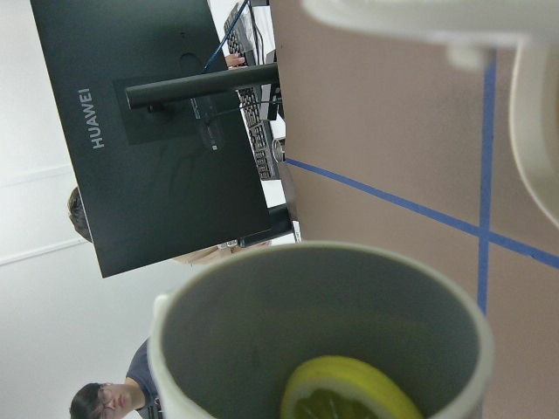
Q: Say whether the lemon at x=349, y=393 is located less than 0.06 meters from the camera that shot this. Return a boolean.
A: False
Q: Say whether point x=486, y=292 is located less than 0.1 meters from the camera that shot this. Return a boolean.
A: False
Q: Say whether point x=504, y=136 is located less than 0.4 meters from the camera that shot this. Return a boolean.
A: True
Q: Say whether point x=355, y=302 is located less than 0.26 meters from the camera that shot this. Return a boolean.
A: True
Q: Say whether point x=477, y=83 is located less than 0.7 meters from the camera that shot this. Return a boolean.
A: True
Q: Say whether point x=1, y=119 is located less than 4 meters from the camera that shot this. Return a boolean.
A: True
